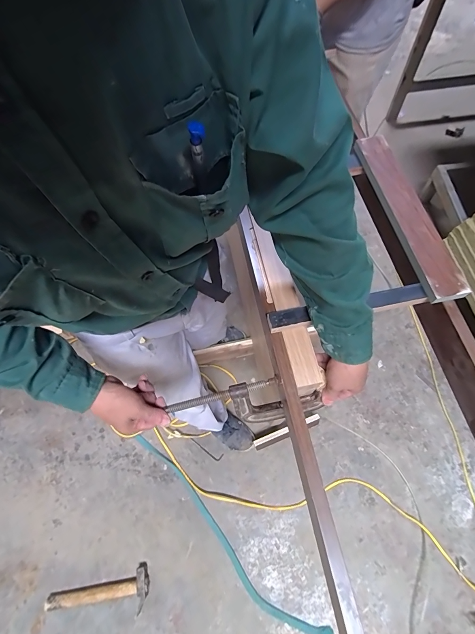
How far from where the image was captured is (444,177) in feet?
4.230

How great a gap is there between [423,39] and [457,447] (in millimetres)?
1688

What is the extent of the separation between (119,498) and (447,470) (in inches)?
46.19

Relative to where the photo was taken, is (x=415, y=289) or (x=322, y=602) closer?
(x=415, y=289)

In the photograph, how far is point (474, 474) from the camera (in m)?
1.055

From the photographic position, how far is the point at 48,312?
284 millimetres

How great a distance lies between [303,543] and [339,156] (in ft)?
3.823

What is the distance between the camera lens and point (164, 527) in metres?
1.069

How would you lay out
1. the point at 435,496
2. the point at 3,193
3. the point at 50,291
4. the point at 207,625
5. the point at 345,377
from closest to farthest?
the point at 3,193 → the point at 50,291 → the point at 345,377 → the point at 207,625 → the point at 435,496

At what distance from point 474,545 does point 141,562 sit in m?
1.090

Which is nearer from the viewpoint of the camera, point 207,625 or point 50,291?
point 50,291

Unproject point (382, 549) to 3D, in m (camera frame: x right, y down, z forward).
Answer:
(0.482, 0.769, 1.011)

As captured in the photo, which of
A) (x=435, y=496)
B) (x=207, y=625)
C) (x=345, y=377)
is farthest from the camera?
(x=435, y=496)

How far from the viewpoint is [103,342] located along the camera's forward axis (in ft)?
1.750

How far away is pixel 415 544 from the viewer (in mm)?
992

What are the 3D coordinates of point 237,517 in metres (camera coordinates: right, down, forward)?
(-0.001, 0.694, 1.057)

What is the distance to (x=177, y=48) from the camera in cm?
19.5

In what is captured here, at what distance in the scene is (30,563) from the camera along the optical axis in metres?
1.045

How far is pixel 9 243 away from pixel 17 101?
89 millimetres

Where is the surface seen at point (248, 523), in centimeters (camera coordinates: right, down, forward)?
(3.9, 70.8, 104.8)

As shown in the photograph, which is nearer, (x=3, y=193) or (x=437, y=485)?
(x=3, y=193)

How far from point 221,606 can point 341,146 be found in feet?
4.238

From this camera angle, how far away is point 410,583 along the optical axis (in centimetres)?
96.0
